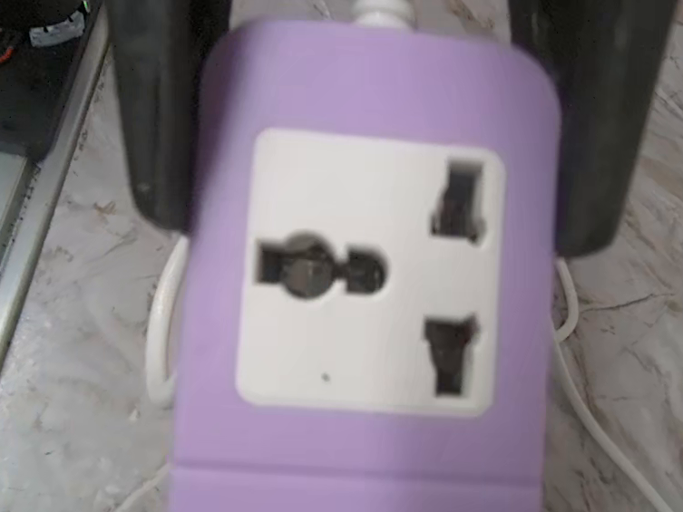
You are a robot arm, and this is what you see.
Where along the depth axis is the power strip at column 350, row 457, counting from the camera in cm? Answer in JSON.
Answer: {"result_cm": 7.6}
Where along the depth axis is the spot at pixel column 500, row 278, counting from the camera in cm? Answer in JSON.
Answer: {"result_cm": 8.0}
Where along the depth axis is the spot at pixel column 612, row 491, counting from the camera in cm? Answer in JSON.
Answer: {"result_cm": 34.3}
Where along the depth axis is the spot at pixel column 413, row 250, counting from the camera in cm? Answer in JSON.
Answer: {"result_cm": 7.9}
Where along the depth axis is the spot at pixel column 344, row 104, counting from the camera in cm? Answer in JSON.
Answer: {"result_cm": 8.1}
Where along the depth axis is the spot at pixel column 629, row 307, counting from the camera in cm? Answer in JSON.
Answer: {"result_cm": 41.9}
How far does the spot at pixel column 519, row 141 lie from the point of view of this shot in cm? Answer in JSON.
Answer: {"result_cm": 8.2}
